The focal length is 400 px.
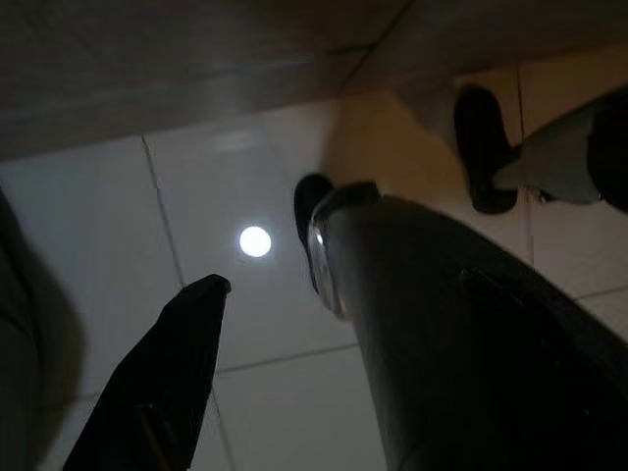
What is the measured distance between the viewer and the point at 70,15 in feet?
0.572

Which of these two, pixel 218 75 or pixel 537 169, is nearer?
pixel 218 75

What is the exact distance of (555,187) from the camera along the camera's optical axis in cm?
42.3

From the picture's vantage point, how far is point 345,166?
605mm

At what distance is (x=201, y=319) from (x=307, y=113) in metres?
0.528

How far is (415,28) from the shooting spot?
284mm

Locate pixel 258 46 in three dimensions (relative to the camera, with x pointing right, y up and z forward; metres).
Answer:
(-0.040, 0.124, 0.266)

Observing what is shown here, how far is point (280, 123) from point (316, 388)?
0.435 m

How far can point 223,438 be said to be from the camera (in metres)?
0.680

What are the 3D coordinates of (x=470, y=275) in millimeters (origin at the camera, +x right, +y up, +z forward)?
(38, -11, 99)

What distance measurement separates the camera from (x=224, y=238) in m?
0.621

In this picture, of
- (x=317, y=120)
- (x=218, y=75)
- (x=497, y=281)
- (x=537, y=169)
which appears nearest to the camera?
(x=497, y=281)

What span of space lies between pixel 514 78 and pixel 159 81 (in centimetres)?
51.8

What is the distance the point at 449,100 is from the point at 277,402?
560mm

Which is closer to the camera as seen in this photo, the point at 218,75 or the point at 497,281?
the point at 497,281

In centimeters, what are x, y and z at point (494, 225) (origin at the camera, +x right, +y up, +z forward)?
(28.3, 1.1, 63.9)

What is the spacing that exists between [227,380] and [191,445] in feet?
2.068

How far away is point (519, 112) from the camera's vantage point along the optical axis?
602mm

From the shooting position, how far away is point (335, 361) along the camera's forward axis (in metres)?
0.663

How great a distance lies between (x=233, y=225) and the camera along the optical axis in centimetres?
61.7

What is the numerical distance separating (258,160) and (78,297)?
35.5 cm

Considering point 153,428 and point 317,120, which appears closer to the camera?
point 153,428

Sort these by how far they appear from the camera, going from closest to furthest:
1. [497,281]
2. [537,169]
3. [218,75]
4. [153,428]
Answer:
[153,428] → [497,281] → [218,75] → [537,169]
